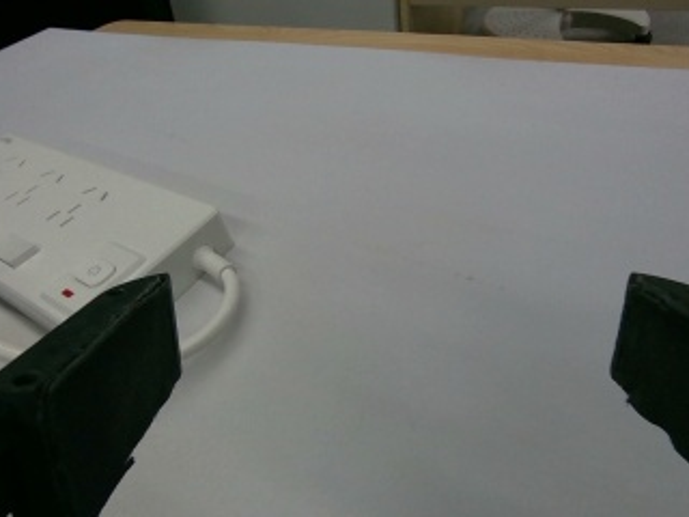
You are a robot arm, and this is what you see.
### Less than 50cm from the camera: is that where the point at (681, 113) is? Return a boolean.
True

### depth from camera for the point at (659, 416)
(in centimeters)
Roughly 8.0cm.

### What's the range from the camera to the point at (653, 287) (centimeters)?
Roughly 8.0cm.

